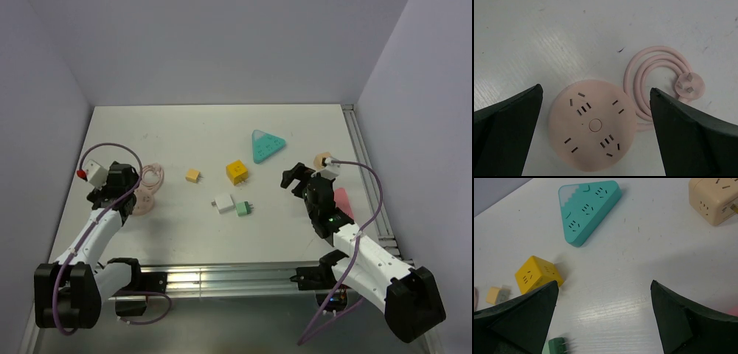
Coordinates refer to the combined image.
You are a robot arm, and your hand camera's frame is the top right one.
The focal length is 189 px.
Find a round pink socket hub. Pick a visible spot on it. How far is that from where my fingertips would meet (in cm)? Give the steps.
Where the fingertips would meet: at (595, 91), depth ≈ 14.9 cm
Round pink socket hub: at (592, 130), depth ≈ 20.5 cm
Forward = object depth - fingertip depth = 20.5 - 14.9 = 5.6 cm
Right of the fingertips ≈ -0.5 cm
Down from the fingertips ≈ 5.0 cm
Total distance = √(forward² + right² + down²) = √(5.6² + (-0.5)² + 5.0²) = 7.5 cm
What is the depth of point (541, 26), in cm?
22.5
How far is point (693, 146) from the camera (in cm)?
7.7
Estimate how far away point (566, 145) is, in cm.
19.8
